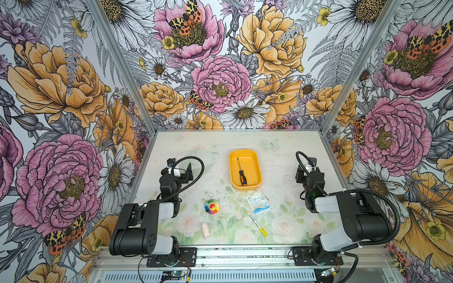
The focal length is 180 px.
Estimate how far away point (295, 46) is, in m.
0.87
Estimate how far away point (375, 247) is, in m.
0.79
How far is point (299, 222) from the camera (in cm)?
85.3
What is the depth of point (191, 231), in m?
0.82
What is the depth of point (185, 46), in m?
0.87
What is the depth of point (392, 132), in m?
0.75
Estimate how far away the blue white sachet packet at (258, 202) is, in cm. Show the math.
Opposite edges: (254, 193), (263, 211)
Real span ≈ 9.8 cm
Apparent span = √((263 - 254)² + (211 - 193)²) = 20 px
Depth = focal length · real span / apparent span = 180 · 9.8 / 20 = 88.2 cm
